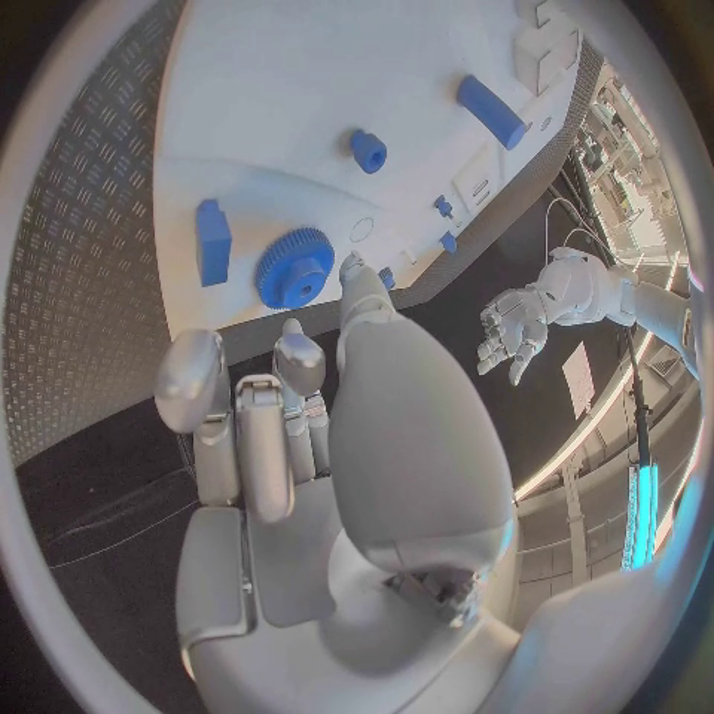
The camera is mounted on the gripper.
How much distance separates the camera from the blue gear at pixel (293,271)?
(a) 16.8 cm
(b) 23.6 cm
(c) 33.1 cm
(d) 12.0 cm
d
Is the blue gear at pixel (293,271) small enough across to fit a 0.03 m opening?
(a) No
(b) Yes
a
